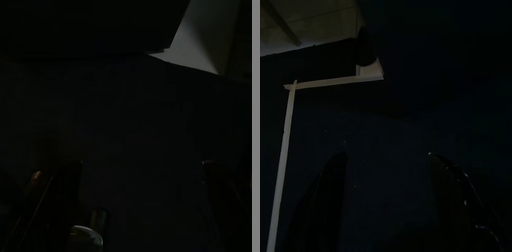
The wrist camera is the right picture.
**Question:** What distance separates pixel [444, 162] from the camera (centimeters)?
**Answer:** About 9.4 centimeters.

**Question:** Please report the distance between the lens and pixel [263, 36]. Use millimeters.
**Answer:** 838 millimeters, roughly.

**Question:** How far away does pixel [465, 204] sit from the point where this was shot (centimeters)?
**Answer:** Its depth is about 7.4 centimeters.

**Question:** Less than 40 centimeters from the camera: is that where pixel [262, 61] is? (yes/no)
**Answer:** No

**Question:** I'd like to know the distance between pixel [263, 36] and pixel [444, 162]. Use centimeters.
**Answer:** Around 98.8 centimeters.

